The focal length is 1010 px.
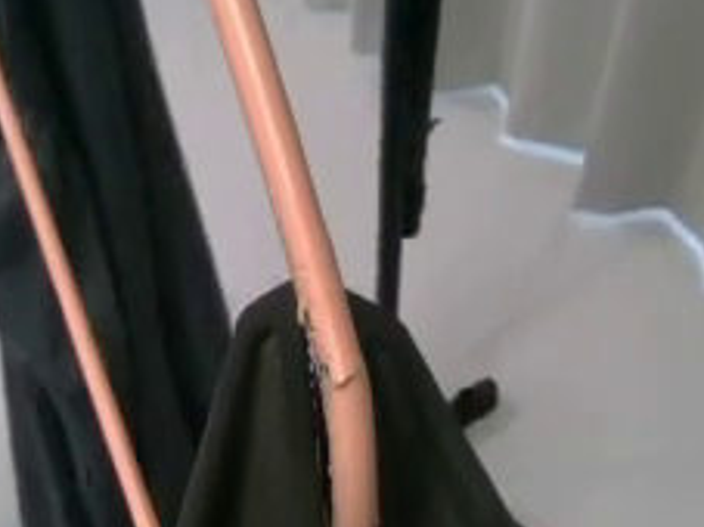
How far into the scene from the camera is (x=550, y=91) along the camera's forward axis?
5.358 ft

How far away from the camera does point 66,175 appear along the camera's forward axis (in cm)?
42.6

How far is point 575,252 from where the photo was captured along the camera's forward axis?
1574 millimetres

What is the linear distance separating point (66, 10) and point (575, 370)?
1.148 meters

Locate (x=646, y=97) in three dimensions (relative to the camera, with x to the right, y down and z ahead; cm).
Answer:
(39.4, -22.7, 145.8)

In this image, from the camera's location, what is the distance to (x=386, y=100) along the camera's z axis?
869mm

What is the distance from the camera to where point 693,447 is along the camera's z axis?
4.450 feet

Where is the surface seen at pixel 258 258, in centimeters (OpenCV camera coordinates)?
(-15.3, -0.9, 155.6)

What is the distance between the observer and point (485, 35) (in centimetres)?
171.0

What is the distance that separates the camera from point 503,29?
169.6 cm

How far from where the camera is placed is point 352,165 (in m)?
1.688

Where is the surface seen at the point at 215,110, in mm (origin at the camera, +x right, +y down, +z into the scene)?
(-250, -271, 1770)

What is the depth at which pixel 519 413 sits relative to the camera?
1394mm

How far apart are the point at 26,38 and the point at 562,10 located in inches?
48.68
